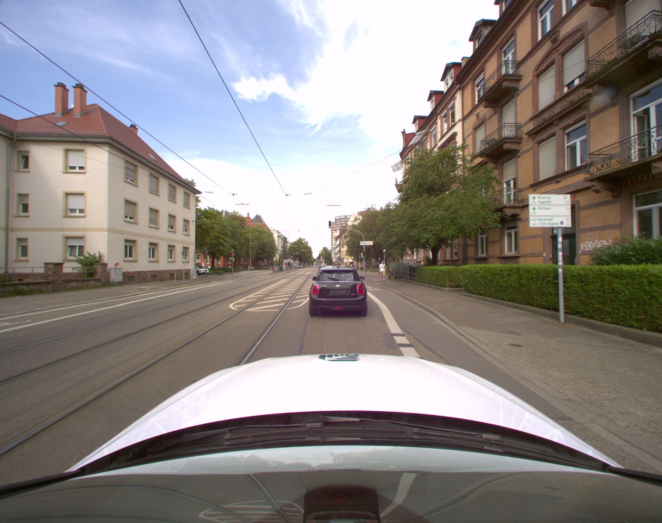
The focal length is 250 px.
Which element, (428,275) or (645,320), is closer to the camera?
(645,320)

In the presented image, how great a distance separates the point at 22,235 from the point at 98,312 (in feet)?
52.4

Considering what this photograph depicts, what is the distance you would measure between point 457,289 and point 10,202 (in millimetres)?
28636

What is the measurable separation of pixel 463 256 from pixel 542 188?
7523mm

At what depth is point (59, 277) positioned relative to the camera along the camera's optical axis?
14042 millimetres

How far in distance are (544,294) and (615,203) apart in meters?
6.95

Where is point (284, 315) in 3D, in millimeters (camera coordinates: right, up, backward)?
(-1600, -1695, -7702)

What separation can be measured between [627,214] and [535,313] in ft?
22.2

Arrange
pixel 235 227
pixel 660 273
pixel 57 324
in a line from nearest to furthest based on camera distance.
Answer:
pixel 660 273
pixel 57 324
pixel 235 227

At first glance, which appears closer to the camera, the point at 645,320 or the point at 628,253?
the point at 645,320

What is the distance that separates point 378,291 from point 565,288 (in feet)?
28.7

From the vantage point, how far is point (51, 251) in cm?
1697

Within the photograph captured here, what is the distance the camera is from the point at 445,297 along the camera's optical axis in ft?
33.8

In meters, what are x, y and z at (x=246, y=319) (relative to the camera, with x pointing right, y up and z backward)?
(-2.60, -1.70, -7.24)

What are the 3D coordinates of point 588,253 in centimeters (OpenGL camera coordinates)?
(973, 26, -952)

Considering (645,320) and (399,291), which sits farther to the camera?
(399,291)

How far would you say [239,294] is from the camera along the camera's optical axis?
13393 mm

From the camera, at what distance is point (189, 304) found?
1021 cm

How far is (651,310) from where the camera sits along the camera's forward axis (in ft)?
13.9

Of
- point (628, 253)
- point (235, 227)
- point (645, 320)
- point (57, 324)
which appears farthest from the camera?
point (235, 227)

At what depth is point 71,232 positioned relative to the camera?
56.0ft

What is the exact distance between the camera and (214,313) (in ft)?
27.0

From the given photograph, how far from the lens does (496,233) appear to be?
15891 mm
